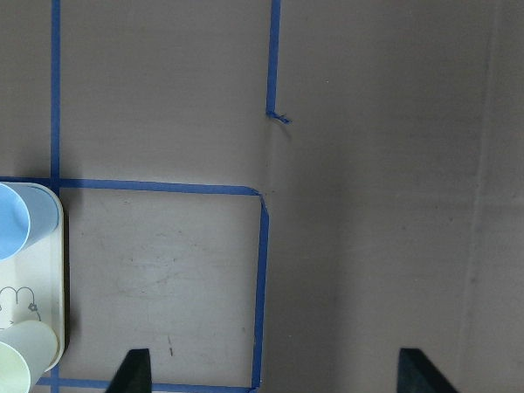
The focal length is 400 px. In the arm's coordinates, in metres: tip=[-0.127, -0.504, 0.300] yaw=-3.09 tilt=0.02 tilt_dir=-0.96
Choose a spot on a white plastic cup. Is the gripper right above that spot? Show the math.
White plastic cup: pixel (6, 361)
Spot straight below the gripper: (260, 237)
Offset right in the picture ≈ -0.290 m
Offset up in the picture ≈ -0.137 m
Picture right, in the arm's axes = (cos(yaw), sin(yaw)) = (cos(-3.09), sin(-3.09)) = (-0.999, -0.052)
Picture up, in the arm's axes = (-sin(yaw), cos(yaw)) = (0.052, -0.999)
Move = offset right * picture right + offset up * picture up = -0.290 * (-0.999, -0.052) + (-0.137) * (0.052, -0.999) = (0.283, 0.152) m
Target = tip + move = (-0.127, -0.504) + (0.283, 0.152) = (0.156, -0.352) m
Distance to move = sqrt(0.283^2 + 0.152^2) = 0.321 m
Lined up (within 0.02 m)? 0.321 >= 0.02, so no
